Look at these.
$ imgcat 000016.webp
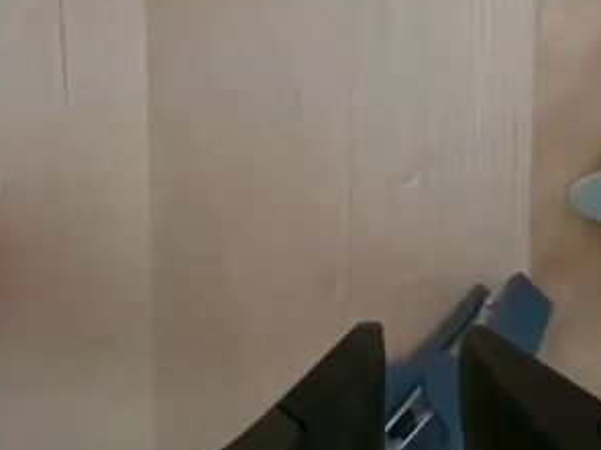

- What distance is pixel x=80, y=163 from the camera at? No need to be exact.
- 16 cm
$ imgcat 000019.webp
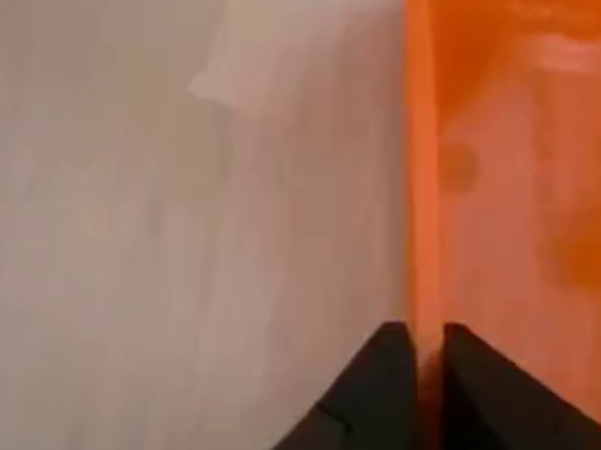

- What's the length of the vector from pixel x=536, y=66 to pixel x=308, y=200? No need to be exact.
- 7 cm
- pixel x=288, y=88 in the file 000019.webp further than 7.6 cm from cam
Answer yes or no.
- yes
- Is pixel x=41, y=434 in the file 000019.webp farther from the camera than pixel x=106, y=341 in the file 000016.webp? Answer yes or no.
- no
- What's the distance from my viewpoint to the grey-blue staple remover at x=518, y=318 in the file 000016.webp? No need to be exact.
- 16 cm
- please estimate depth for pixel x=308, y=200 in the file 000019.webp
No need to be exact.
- 15 cm
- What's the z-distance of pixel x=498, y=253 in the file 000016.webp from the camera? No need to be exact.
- 16 cm
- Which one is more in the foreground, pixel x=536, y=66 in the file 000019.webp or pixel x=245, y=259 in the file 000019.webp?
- pixel x=245, y=259 in the file 000019.webp
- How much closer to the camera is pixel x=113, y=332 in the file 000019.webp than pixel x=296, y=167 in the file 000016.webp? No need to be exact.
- 2 cm
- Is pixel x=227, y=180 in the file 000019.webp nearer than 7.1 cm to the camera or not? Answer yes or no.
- no
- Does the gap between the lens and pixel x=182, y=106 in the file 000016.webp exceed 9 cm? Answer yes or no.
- yes
